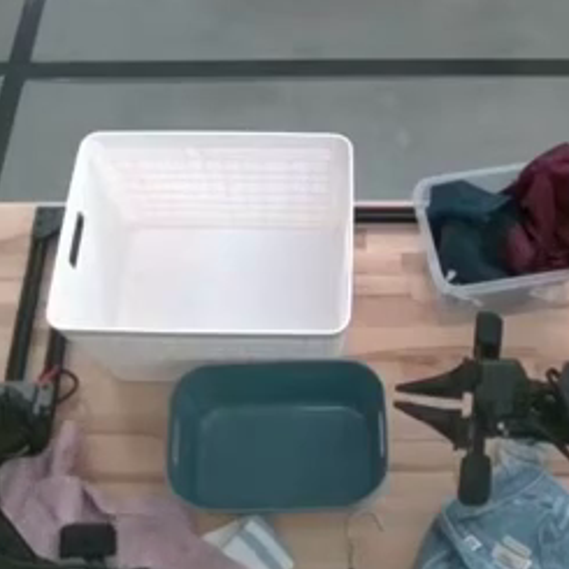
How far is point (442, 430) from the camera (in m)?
0.757
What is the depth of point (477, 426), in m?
0.723
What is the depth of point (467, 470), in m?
0.693
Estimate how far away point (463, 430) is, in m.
0.725
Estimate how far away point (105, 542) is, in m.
0.855
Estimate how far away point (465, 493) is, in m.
0.697
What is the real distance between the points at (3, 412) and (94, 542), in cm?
19.8
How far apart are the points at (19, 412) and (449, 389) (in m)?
0.545
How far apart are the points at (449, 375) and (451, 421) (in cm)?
5.1
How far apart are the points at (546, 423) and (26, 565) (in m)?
0.496
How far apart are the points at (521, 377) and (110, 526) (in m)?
0.505
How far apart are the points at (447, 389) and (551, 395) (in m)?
0.103
